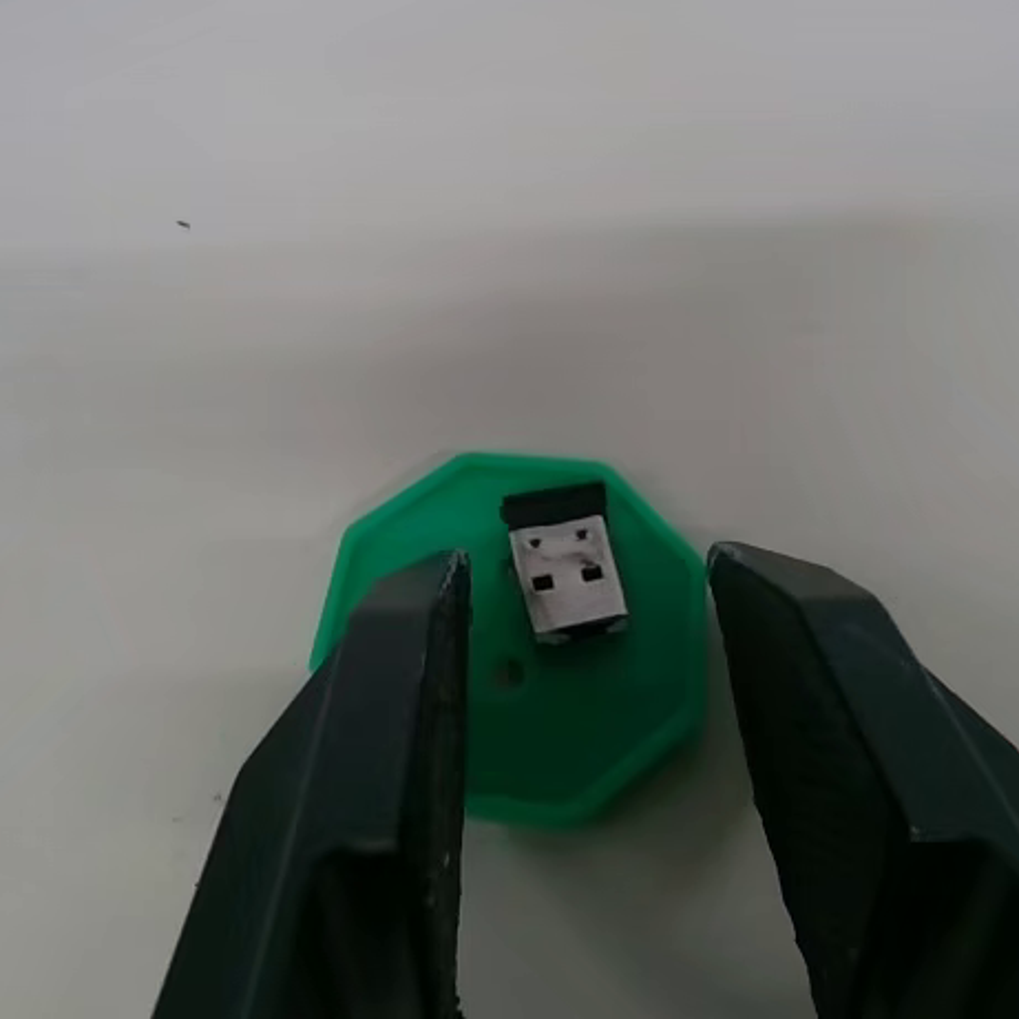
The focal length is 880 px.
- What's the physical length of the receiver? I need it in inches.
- 0.8 inches
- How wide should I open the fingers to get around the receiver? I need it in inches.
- 0.5 inches
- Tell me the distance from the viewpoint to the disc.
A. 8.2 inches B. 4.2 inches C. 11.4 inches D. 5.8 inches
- B.
